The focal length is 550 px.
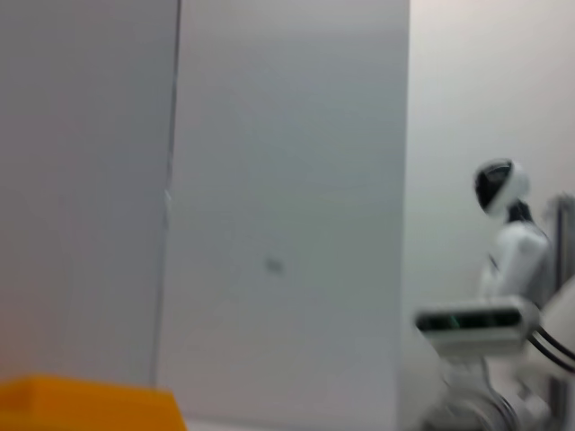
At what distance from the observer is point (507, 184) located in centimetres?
217.9

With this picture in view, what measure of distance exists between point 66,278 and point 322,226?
0.393 metres

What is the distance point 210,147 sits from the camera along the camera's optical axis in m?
0.941

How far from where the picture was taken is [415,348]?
2.473 meters

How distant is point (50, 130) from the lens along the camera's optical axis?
26.46 inches

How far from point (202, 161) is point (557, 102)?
2.134 m

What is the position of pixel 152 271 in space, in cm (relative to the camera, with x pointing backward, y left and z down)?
(-91.1, 21.4, 9.0)

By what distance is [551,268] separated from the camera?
79.39 inches

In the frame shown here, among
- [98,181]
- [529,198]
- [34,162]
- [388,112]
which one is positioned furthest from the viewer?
[529,198]

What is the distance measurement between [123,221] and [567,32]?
243.2cm

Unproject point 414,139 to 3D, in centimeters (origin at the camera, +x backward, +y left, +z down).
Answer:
(-263.5, -64.0, -37.5)

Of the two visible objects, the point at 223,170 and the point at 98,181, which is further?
the point at 223,170

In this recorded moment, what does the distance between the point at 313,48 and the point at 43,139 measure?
464mm

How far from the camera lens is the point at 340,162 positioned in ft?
2.920

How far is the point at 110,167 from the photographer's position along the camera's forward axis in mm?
793

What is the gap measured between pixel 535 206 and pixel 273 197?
1.944 m

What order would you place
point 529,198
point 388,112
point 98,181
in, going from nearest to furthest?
1. point 98,181
2. point 388,112
3. point 529,198

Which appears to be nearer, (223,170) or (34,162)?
(34,162)

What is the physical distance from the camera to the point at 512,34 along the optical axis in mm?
2559

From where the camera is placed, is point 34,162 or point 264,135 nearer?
point 34,162

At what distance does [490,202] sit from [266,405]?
1.639 m

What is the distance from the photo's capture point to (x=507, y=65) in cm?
256.4

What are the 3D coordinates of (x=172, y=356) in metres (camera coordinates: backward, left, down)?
(-0.926, 0.182, 0.234)
